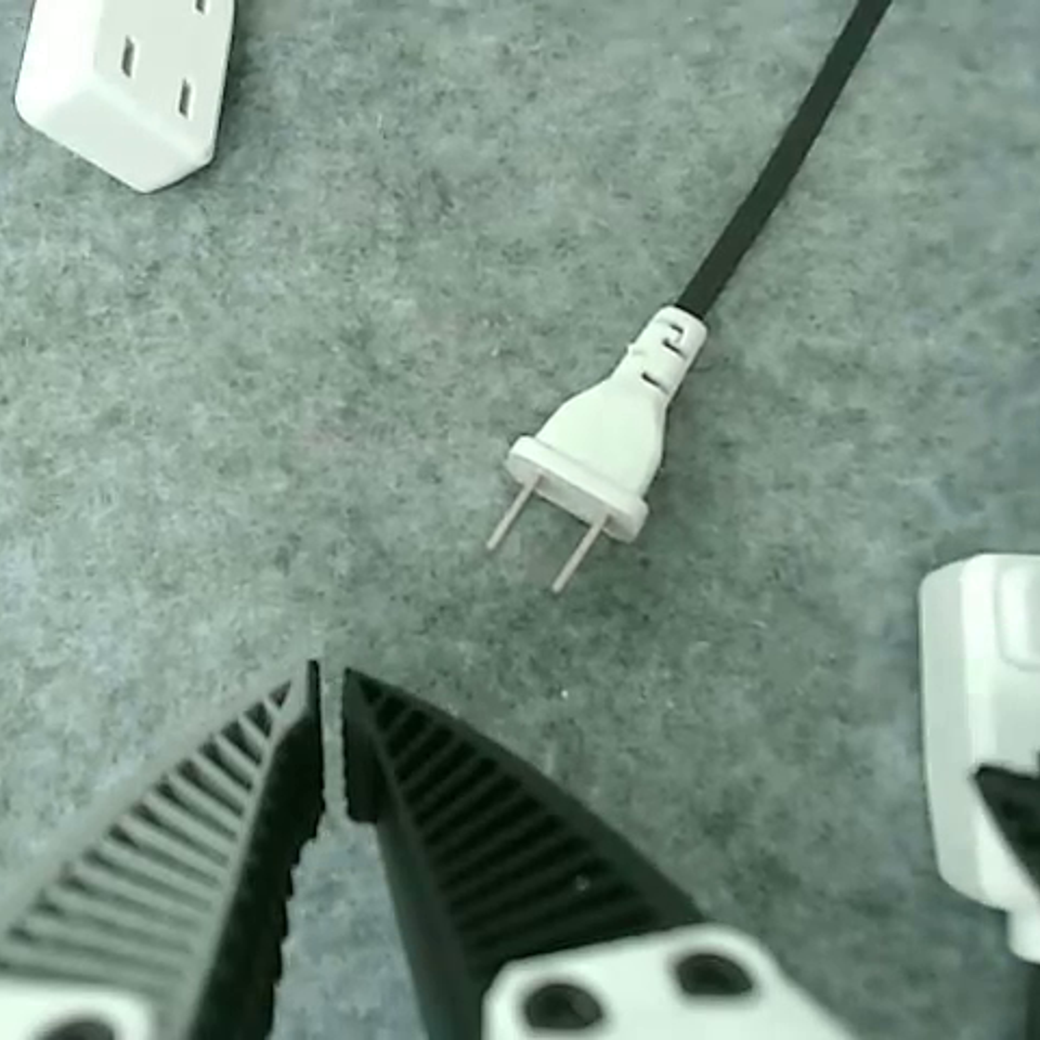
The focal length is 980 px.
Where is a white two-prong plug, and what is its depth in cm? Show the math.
Pixel: (594, 456)
Opposite edges: (543, 425), (659, 463)
Apparent size = √((659 - 543)² + (463 - 425)²) = 122 px
True size ≈ 1.8 cm
Depth = focal length · true size / apparent size = 980 · 1.8 / 122 = 14.5 cm
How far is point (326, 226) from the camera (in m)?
0.168
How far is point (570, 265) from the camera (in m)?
0.164
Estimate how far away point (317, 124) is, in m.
0.173
